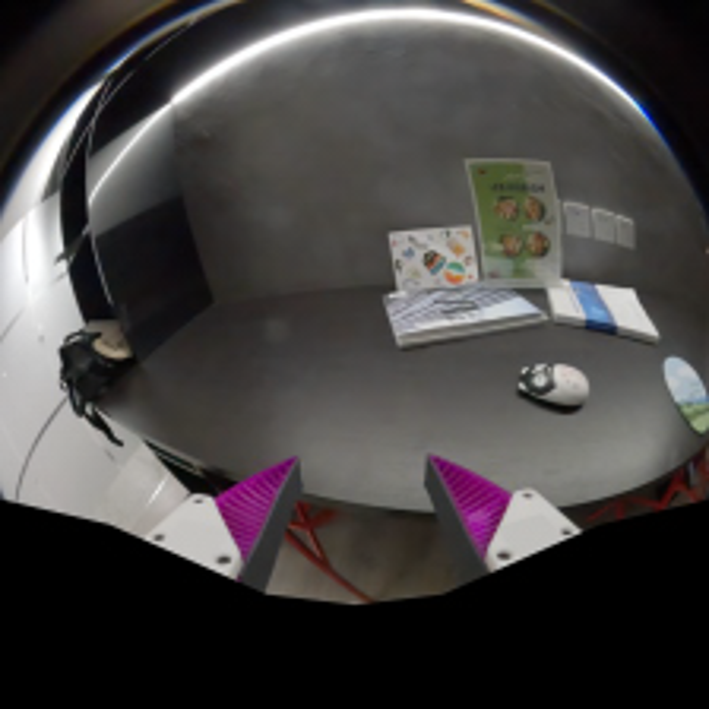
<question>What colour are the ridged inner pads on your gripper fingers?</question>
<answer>Bright magenta-purple</answer>
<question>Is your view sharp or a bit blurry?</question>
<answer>A bit blurry and low-resolution</answer>
<question>Along the viewing direction, how far away is the dark desk at pixel (318, 397)? Report lengths in inches. Digits only.</question>
<answer>15.6</answer>
<question>Does the upright printed card at pixel (511, 213) fall at a range of less than 8 in from the camera?</question>
<answer>no</answer>
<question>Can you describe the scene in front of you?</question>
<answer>I'm facing a dark desk against a grey wall, with my two open gripper fingers at the bottom of the view. On the right side of the desk are a computer mouse, some flat printed items and upright printed cards, with an oval picture piece near the edge. A black item with straps hangs over something at the left.</answer>
<question>am i right that pixel (330, 343) is further from camera than pixel (216, 337)</question>
<answer>no</answer>
<question>Check whether the distance from the camera to pixel (416, 381) exceeds 20 in.</question>
<answer>no</answer>
